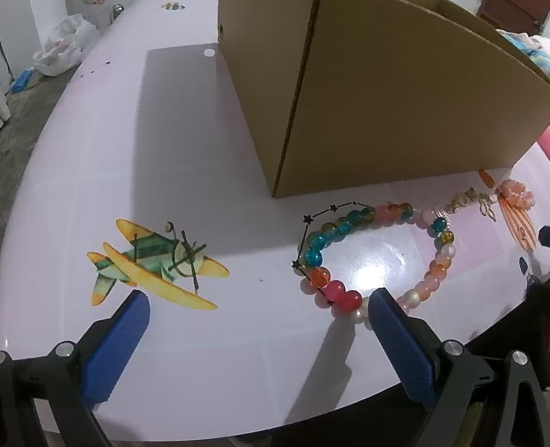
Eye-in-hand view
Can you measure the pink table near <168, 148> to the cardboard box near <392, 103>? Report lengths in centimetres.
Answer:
about 12.6 centimeters
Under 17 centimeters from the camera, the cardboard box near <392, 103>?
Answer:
yes
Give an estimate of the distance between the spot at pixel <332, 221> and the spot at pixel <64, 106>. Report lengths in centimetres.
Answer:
about 22.9 centimeters
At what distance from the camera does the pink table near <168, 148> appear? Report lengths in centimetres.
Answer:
about 15.4 centimeters
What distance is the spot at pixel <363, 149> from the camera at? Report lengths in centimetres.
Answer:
about 12.7 centimeters
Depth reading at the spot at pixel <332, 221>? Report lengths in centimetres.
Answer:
about 14.6 centimeters
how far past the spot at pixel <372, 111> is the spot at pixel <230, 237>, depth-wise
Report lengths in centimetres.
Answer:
about 2.9 centimeters
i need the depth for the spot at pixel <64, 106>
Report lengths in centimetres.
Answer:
about 16.4 centimeters
